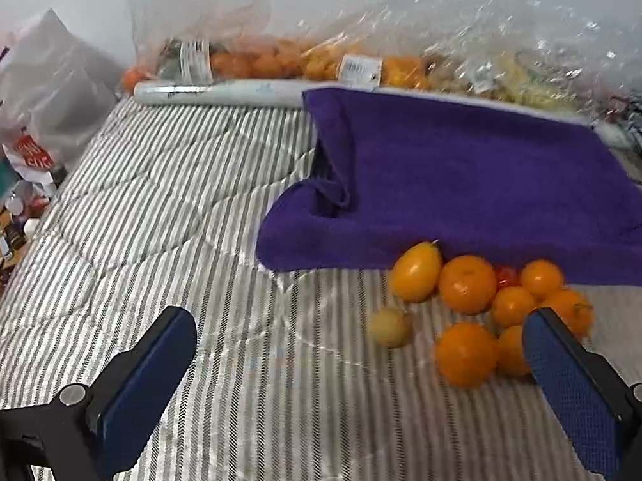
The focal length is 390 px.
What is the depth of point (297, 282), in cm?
27.6
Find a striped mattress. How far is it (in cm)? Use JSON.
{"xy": [304, 453], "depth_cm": 18.5}
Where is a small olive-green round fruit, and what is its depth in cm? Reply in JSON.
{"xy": [390, 327], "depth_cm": 23.4}
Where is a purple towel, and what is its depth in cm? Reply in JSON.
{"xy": [511, 188], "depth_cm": 36.9}
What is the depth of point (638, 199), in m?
0.329
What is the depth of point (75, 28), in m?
0.476
